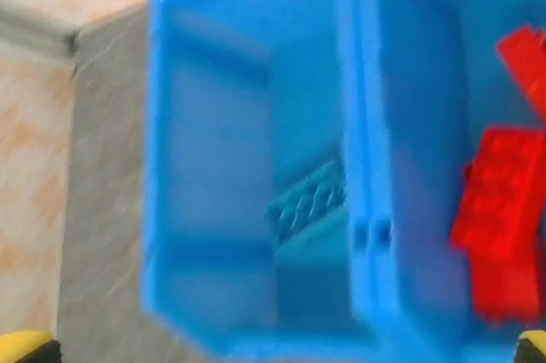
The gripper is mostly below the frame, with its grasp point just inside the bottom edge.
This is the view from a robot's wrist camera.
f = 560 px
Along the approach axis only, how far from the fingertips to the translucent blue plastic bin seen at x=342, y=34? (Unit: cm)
About 19.2 centimetres.
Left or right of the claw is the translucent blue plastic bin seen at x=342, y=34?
Right.
